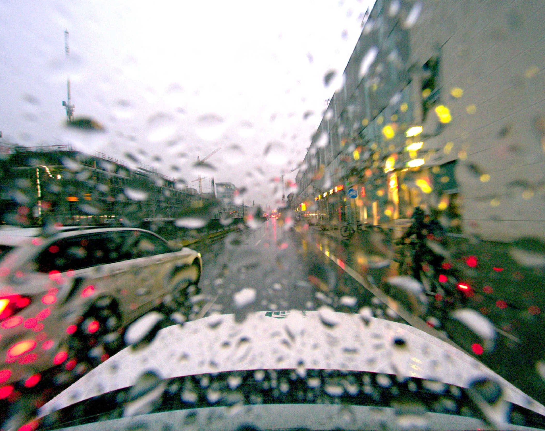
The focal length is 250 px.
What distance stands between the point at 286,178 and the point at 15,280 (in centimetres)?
4117

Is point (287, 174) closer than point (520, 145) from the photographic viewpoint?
No

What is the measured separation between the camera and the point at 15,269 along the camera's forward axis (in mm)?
2174

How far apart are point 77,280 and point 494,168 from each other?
12.5 m

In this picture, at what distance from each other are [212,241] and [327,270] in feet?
35.6

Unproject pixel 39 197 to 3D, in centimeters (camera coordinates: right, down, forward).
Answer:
(-4614, -350, 5204)

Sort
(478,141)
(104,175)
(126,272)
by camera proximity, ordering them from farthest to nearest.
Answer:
(104,175) → (478,141) → (126,272)

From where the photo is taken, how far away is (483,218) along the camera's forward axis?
389 inches

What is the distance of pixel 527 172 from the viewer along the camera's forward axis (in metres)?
7.94

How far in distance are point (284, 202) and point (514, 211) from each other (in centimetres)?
3482

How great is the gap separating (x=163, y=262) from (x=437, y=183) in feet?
45.2

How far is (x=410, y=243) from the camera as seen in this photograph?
3980 millimetres

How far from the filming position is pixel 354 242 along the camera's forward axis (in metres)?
13.7

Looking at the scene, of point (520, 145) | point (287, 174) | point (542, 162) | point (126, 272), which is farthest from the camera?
point (287, 174)

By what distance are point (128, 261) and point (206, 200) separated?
4233cm

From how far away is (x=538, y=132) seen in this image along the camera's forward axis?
7460 millimetres

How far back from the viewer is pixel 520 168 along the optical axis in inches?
321

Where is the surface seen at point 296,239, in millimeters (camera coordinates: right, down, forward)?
(4109, 3930, 42393)

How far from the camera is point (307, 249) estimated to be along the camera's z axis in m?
42.2

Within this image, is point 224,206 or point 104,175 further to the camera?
point 104,175

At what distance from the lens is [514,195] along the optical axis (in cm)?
845

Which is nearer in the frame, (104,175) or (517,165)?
(517,165)

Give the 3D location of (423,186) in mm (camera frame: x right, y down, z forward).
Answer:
(8540, -1595, 13853)
